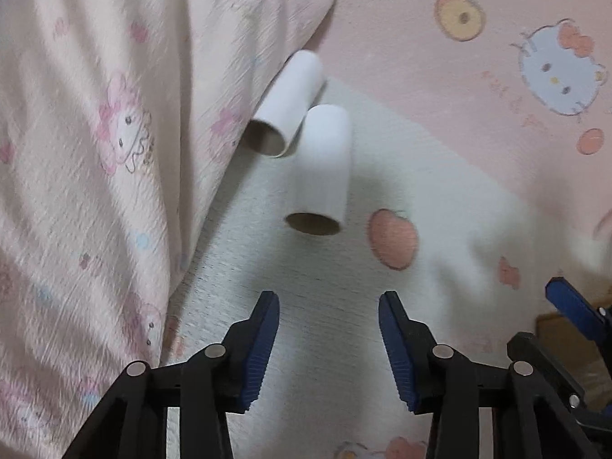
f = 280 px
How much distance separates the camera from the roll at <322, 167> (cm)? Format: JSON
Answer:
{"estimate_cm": 19.3}
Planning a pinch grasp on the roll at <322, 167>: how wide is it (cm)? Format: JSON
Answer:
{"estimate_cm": 4.2}
